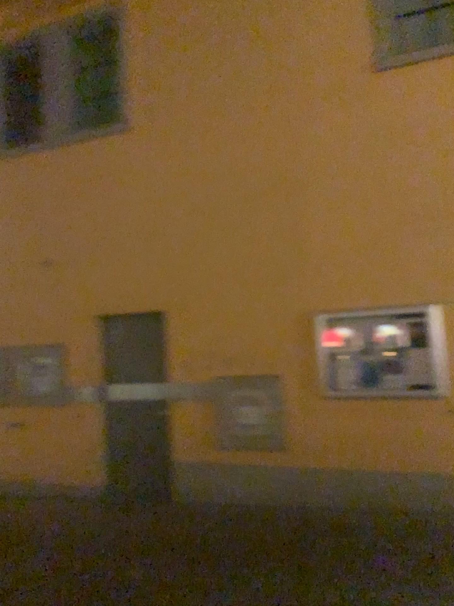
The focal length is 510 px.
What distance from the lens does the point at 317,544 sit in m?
3.94

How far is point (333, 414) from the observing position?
4.77 m

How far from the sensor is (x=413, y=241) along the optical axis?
4.61 meters

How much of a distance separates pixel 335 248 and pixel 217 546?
2.79 metres

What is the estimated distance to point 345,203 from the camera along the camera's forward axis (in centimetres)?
485

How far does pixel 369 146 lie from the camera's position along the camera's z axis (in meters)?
4.82

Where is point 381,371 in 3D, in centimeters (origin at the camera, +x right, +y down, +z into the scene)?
(140, 68, 463)

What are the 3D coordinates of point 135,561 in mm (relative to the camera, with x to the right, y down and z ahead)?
(-700, 2028, 3928)

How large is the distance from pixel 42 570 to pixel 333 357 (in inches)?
117

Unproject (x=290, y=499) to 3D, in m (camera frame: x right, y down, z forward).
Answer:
(0.62, 1.93, 4.86)

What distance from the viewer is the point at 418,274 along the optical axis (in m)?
4.59

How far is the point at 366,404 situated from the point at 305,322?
0.94 m

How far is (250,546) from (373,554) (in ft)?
3.06

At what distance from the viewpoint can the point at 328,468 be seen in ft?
15.6

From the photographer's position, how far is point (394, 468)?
14.9 ft

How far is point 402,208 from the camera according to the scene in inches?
183
